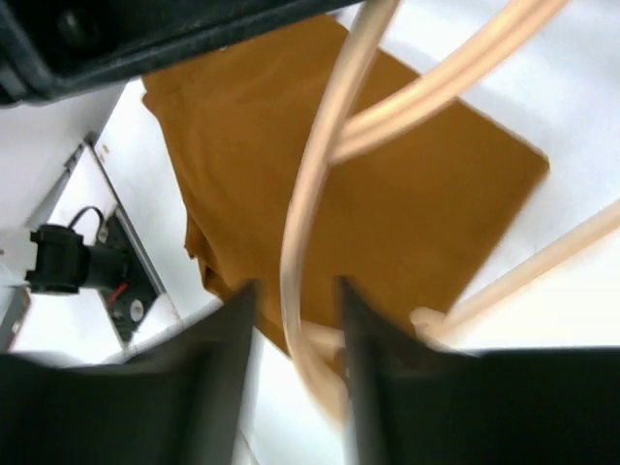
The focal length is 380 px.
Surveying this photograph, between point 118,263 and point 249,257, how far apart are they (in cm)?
26.1

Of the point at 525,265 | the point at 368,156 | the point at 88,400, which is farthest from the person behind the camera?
the point at 368,156

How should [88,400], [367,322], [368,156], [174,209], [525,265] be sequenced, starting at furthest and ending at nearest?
[174,209] > [368,156] > [525,265] > [367,322] > [88,400]

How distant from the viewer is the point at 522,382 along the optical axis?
0.032 meters

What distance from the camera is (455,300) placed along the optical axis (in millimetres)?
292

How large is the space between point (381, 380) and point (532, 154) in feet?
0.879

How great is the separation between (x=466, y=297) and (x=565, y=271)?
68 millimetres

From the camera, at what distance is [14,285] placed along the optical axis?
0.457m

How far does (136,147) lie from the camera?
616 millimetres

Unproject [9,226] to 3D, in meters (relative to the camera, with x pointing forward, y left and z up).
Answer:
(0.788, 0.630, 0.019)

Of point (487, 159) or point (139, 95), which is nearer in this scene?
point (487, 159)

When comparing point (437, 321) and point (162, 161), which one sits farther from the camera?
point (162, 161)

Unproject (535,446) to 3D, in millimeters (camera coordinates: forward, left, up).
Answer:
(29, -17, -16)

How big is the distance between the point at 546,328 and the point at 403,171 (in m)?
0.159

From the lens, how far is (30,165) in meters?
0.731

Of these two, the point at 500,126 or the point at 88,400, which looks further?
the point at 500,126

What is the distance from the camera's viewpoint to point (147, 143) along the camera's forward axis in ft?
1.954

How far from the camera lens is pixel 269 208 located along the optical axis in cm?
41.0

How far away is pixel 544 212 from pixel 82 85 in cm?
28.6

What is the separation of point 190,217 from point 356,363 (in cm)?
41.6

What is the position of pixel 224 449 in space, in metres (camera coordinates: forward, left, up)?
(0.091, 0.021, -0.052)

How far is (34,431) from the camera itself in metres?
0.036

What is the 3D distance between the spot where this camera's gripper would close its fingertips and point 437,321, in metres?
0.190

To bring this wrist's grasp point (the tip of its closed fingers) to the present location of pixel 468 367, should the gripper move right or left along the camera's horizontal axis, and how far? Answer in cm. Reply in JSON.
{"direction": "right", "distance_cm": 2.0}

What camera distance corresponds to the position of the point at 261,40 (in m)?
0.460

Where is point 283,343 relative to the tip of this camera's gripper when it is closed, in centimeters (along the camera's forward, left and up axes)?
(23.4, 2.3, -8.9)

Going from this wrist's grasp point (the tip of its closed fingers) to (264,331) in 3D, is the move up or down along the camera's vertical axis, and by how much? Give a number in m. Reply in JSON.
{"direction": "down", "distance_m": 0.080}
